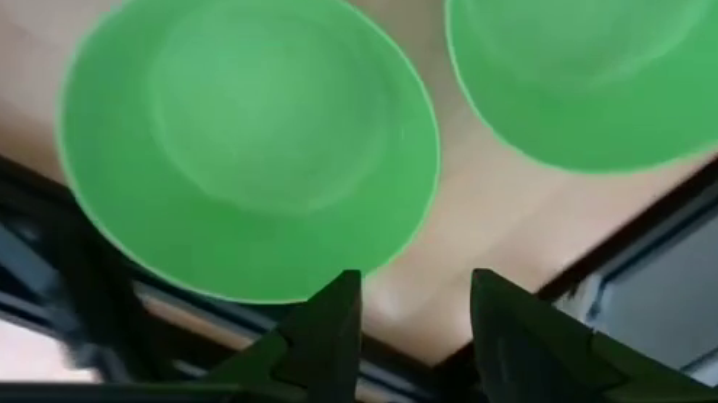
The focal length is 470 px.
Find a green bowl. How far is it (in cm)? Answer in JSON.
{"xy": [248, 128], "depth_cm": 19.6}
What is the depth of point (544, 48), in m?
0.183
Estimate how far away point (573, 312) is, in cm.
27.4
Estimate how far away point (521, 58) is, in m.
0.184
